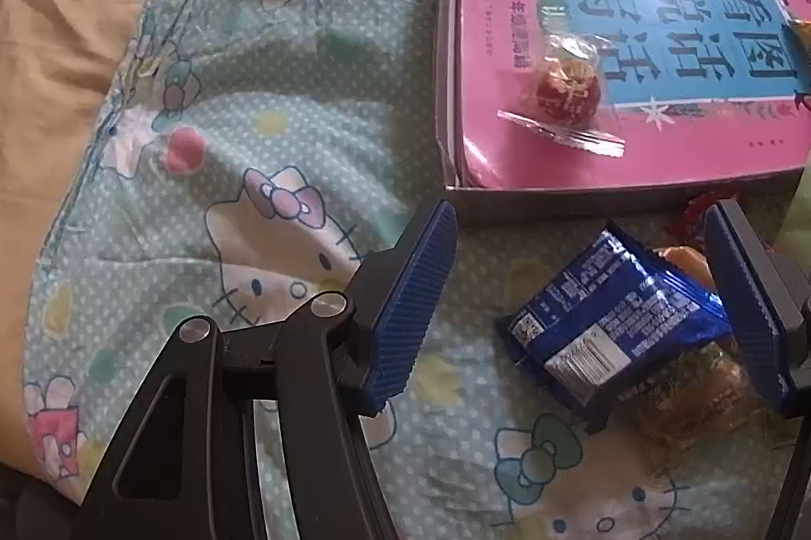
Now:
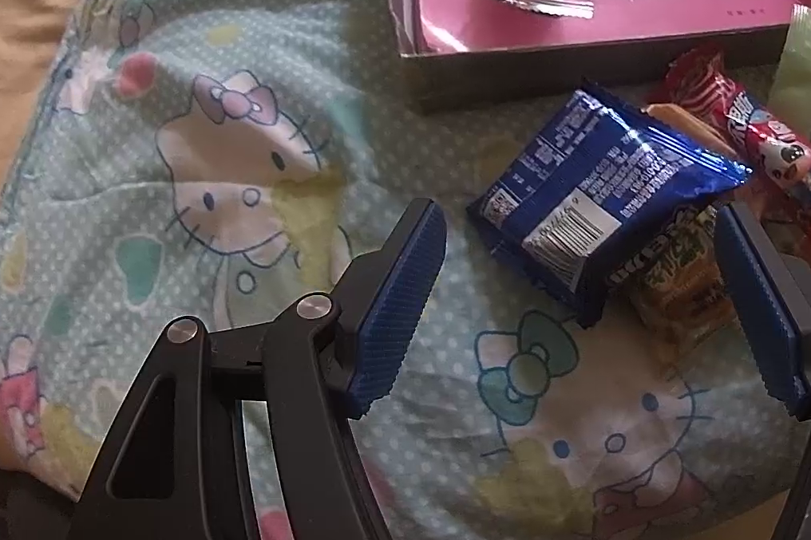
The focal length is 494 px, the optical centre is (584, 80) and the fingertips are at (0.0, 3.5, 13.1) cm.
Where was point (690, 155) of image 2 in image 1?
[698, 300]
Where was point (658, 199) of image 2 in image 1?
[665, 342]
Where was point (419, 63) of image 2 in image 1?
[461, 194]
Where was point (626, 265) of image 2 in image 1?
[631, 389]
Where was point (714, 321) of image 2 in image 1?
[701, 434]
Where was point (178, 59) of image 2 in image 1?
[226, 144]
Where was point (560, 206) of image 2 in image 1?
[580, 337]
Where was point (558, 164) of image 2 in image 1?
[581, 299]
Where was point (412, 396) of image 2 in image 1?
[436, 474]
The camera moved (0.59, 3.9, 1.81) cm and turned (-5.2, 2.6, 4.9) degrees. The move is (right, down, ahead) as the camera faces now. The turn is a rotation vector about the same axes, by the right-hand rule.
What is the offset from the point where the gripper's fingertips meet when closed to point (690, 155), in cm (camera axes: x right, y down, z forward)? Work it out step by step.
Match in image 1: (698, 300)
Lens distortion: too large to triangulate
Depth by eye ≈ 16.0 cm
Right of the camera = (x − centre x) × depth ÷ focal length = (690 − 584) × 16.0 ÷ 494 = 3.4 cm
Down from the camera = (y − centre y) × depth ÷ focal length = (155 − 80) × 16.0 ÷ 494 = 2.4 cm
Offset = (right, down, depth) − fingertips = (3.4, 2.4, 16.0) − (0.0, 3.5, 13.1) = (3.4, -1.1, 2.9) cm
Would closing now pinch that exact spot? no
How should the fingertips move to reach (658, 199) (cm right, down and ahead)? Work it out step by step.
Match in image 1: (665, 342)
Lens distortion: too large to triangulate
Depth by eye ≈ 14.3 cm
Right of the camera = (x − centre x) × depth ÷ focal length = (658 − 584) × 14.3 ÷ 494 = 2.1 cm
Down from the camera = (y − centre y) × depth ÷ focal length = (199 − 80) × 14.3 ÷ 494 = 3.4 cm
Offset = (right, down, depth) − fingertips = (2.1, 3.4, 14.3) − (0.0, 3.5, 13.1) = (2.1, -0.1, 1.2) cm
Would closing now pinch that exact spot? maybe
